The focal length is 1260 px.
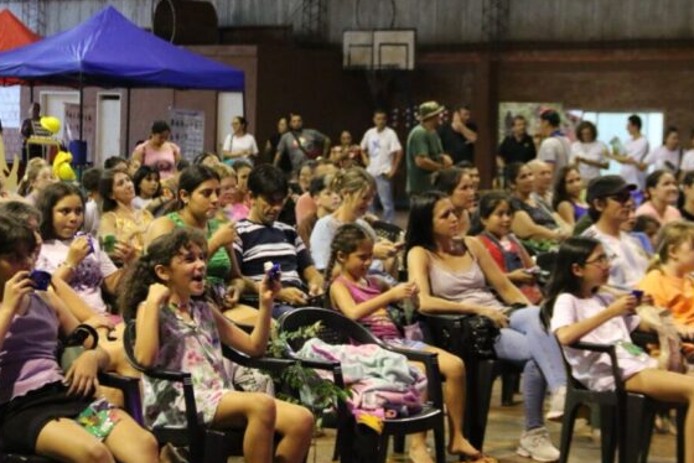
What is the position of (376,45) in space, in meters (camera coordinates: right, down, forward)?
(0.50, -3.20, 21.58)

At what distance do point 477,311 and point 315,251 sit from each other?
111cm

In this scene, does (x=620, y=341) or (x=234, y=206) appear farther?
(x=234, y=206)

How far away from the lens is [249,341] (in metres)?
4.53

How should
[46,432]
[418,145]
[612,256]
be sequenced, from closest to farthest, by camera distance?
[46,432] < [612,256] < [418,145]

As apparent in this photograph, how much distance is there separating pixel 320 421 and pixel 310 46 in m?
18.7

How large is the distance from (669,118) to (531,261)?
12.5 m

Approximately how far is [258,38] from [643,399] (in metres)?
18.7

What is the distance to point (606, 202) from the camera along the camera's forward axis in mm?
6518

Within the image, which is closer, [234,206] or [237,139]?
[234,206]

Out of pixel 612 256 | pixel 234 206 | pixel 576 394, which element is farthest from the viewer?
pixel 234 206

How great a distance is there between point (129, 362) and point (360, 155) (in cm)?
1206

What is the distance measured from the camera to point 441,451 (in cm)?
471

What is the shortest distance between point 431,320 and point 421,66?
1607cm

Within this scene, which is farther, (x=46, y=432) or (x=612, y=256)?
(x=612, y=256)

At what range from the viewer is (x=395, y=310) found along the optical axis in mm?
5640

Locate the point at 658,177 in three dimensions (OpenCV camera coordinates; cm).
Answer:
(195, -34, 785)

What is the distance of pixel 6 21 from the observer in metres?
16.2

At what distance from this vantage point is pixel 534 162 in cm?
825

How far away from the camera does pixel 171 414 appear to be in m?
4.24

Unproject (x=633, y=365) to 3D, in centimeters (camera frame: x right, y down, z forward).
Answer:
(119, 56, 524)

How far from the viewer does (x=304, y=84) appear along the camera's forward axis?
72.0 feet

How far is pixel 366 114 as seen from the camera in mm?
22812
